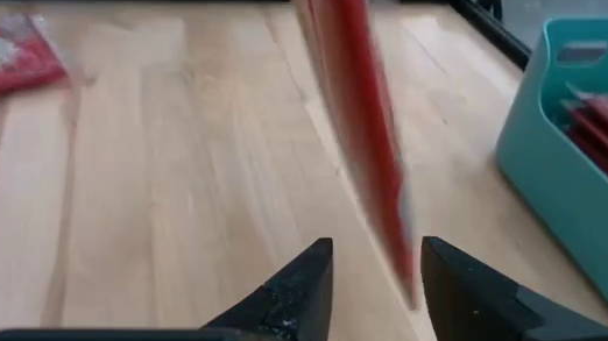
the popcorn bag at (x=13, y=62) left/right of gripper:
left
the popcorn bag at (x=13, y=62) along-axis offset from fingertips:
0.223 meters
